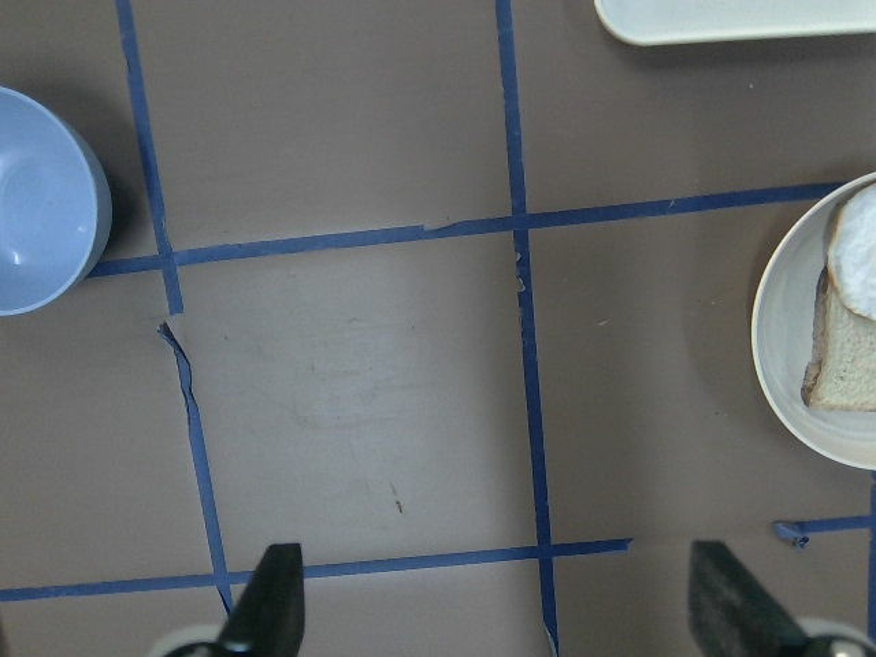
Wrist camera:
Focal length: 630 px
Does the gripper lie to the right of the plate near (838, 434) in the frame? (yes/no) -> No
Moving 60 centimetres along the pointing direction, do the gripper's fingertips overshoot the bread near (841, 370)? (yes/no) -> Yes
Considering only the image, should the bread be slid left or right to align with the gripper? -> Left
